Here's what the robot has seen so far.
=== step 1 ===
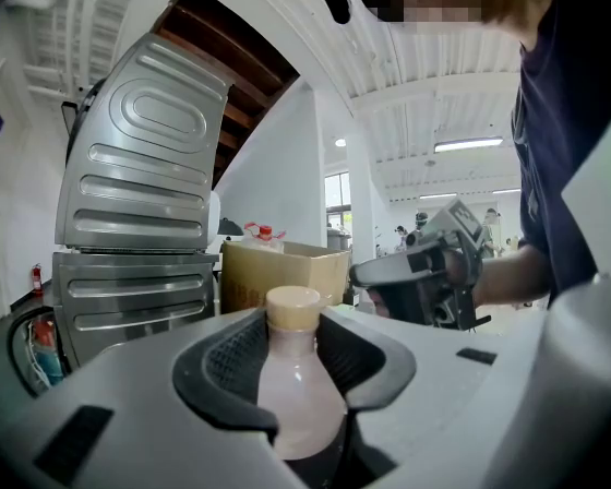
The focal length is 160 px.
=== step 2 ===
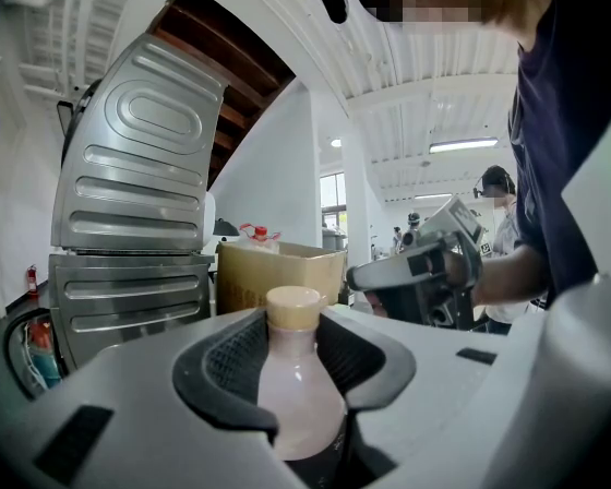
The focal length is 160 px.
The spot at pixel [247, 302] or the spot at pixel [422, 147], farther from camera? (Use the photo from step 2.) The spot at pixel [422, 147]
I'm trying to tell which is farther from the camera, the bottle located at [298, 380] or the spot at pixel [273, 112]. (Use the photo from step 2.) The spot at pixel [273, 112]
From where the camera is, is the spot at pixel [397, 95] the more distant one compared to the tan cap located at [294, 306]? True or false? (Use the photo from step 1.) True
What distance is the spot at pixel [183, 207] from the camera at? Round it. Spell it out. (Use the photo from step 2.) Forty-five centimetres
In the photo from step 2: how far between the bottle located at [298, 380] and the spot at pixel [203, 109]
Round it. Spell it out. Eighty-two centimetres
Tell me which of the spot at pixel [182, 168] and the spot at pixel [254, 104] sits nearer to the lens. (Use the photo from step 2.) The spot at pixel [182, 168]
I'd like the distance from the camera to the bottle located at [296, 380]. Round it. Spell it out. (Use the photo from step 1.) Ten centimetres
